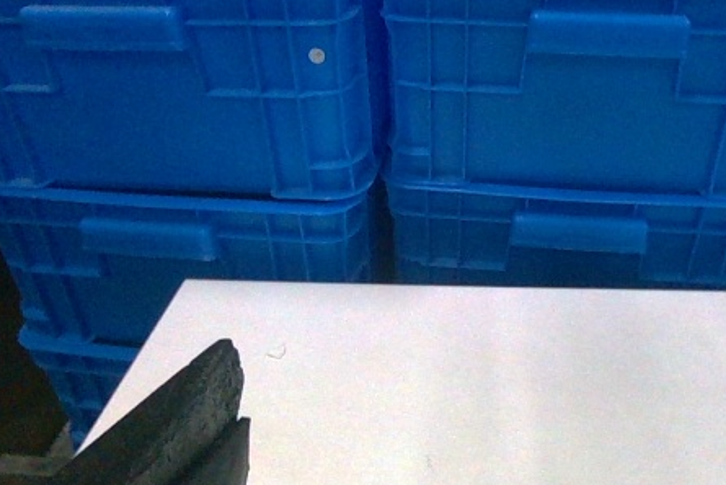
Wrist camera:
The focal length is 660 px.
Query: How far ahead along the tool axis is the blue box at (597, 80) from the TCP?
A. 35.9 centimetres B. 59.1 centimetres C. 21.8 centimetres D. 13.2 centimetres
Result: A. 35.9 centimetres
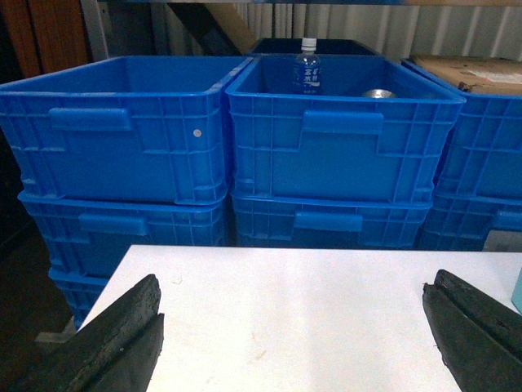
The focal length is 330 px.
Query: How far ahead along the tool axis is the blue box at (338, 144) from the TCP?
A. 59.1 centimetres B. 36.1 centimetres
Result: B. 36.1 centimetres
